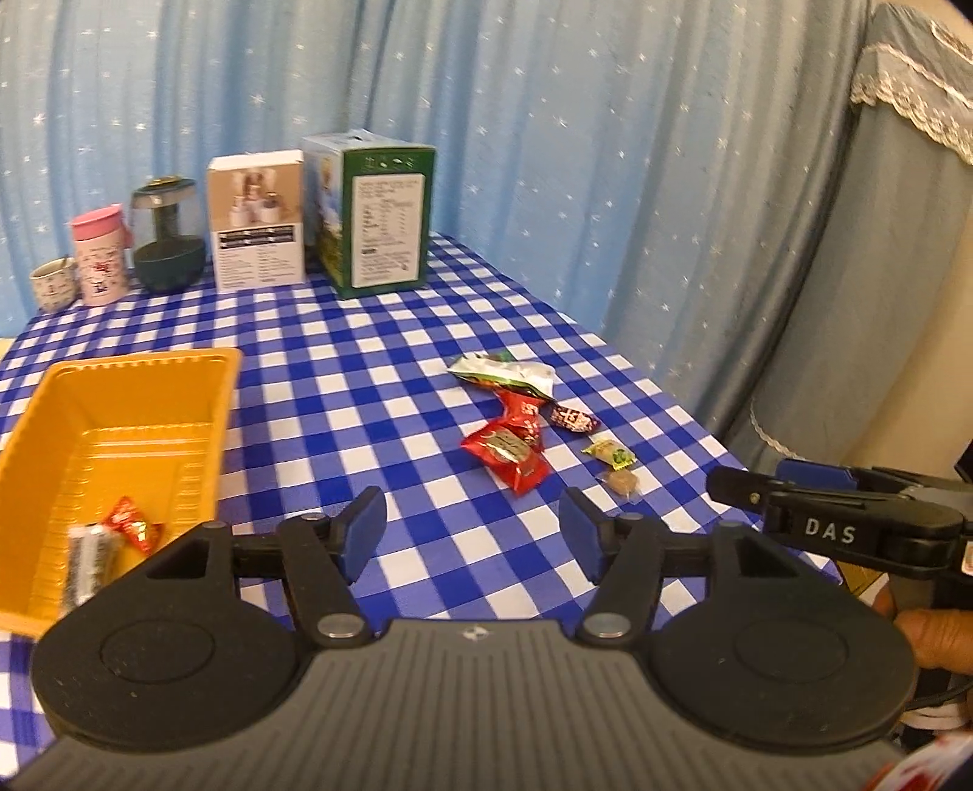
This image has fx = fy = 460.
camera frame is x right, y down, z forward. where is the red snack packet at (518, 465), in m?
(0.036, 0.064, 0.355)

